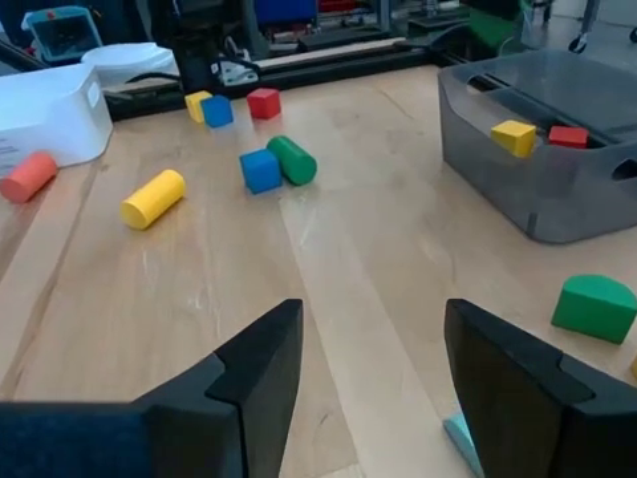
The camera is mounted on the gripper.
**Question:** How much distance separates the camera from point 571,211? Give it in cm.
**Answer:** around 29.4 cm

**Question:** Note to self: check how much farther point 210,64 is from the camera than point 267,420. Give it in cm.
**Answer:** around 54.8 cm

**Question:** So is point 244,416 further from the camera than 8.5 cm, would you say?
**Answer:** no

